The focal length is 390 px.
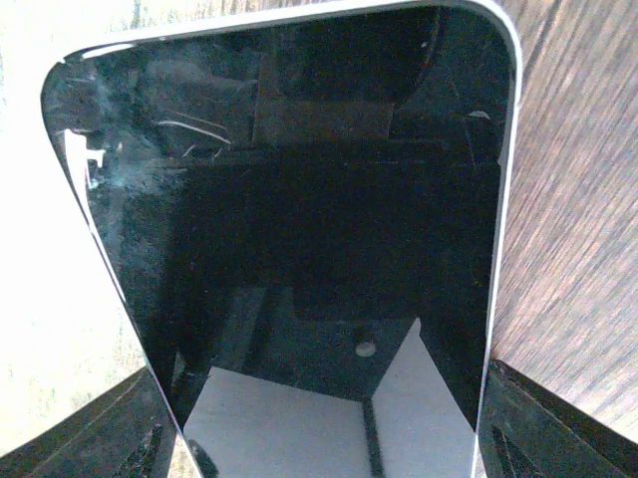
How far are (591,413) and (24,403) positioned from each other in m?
0.151

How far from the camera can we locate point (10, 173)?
0.070 metres

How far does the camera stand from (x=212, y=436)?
0.309 feet

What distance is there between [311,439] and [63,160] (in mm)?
80

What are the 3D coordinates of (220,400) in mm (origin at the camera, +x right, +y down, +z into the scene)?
(-23, 36, 89)

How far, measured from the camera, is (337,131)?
61mm

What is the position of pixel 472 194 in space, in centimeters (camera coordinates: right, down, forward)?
(2.5, -0.8, 6.6)

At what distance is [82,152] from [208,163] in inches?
0.83

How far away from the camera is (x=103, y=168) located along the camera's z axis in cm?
6.4

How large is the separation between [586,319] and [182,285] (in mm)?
87

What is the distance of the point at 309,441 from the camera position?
9.5 cm

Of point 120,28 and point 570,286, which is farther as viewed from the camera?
point 570,286

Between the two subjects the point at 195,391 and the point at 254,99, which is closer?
the point at 254,99

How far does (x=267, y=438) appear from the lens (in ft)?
0.311

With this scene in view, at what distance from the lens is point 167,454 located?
0.089 meters

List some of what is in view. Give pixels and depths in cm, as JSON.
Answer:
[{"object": "bare phone", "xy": [300, 250], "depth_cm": 7.0}]

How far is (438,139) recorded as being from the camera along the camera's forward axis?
62mm
